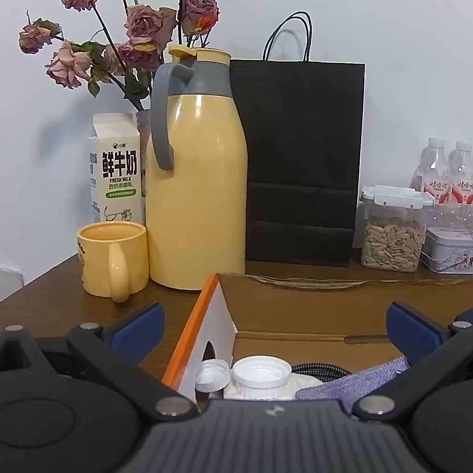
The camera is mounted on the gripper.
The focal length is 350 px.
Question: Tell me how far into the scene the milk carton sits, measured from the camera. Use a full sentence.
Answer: From the lens, the milk carton is about 498 mm away.

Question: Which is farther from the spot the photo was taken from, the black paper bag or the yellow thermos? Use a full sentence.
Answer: Comparing the black paper bag with the yellow thermos, the object at greater depth is the black paper bag.

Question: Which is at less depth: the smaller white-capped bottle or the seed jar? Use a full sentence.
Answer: Of the smaller white-capped bottle and the seed jar, nearest the camera position is the smaller white-capped bottle.

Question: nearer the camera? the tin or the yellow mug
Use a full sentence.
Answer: Of the two, the tin and the yellow mug, the one nearest the camera is the yellow mug.

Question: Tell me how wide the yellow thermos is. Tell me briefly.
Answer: The yellow thermos is approximately 134 mm in width.

